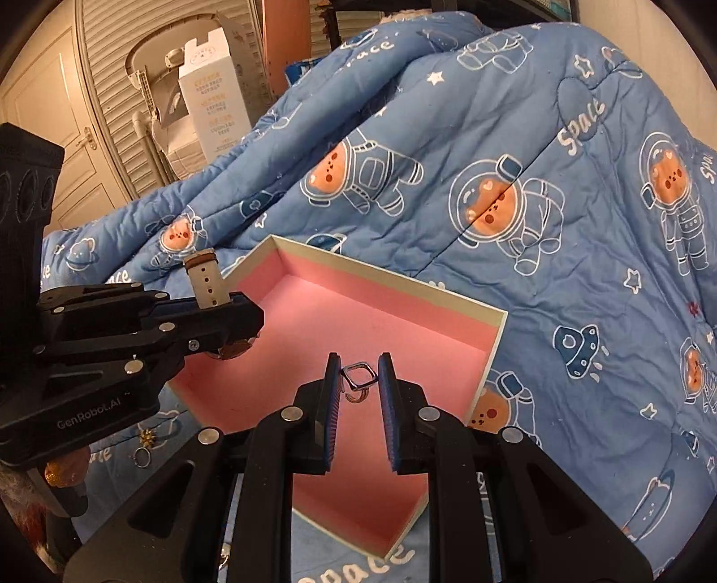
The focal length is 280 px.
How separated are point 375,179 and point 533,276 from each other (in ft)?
0.516

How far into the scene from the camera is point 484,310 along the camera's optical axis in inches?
6.09

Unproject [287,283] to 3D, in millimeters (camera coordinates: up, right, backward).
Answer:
(6, -68, -258)

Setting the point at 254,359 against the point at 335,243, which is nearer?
the point at 254,359

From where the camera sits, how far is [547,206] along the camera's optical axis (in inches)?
6.95

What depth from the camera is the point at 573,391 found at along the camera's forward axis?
0.481 feet

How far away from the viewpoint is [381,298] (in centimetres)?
21.0

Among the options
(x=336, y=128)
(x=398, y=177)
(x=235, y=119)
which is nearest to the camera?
(x=398, y=177)

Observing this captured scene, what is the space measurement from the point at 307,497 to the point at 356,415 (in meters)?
0.066

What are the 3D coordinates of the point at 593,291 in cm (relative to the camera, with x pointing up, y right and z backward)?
(-0.2, 20.5, -17.5)

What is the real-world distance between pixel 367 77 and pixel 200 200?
228 mm

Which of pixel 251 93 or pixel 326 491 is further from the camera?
pixel 251 93

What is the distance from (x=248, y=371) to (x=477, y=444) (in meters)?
0.180

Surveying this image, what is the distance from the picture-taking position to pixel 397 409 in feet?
0.273

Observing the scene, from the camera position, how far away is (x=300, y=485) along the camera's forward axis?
139mm

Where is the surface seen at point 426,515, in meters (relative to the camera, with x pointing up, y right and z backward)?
(-0.131, 0.039, -0.116)

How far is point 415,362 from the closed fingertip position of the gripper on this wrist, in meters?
0.072

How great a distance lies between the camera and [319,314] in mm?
228

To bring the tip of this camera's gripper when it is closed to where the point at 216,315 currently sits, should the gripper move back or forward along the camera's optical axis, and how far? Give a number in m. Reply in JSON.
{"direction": "back", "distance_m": 0.019}

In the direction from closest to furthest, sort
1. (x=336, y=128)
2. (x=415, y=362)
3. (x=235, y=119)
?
(x=415, y=362), (x=336, y=128), (x=235, y=119)

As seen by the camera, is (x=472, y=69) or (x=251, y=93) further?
(x=251, y=93)

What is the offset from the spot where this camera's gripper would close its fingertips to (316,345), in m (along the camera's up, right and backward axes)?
(-0.007, -0.033, -0.080)

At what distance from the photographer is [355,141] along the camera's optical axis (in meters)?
0.213

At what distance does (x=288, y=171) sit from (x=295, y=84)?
0.544ft

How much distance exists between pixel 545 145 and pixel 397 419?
0.219m

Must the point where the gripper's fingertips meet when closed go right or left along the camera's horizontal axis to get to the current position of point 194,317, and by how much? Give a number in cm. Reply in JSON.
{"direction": "left", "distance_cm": 7.0}

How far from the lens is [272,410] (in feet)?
0.579
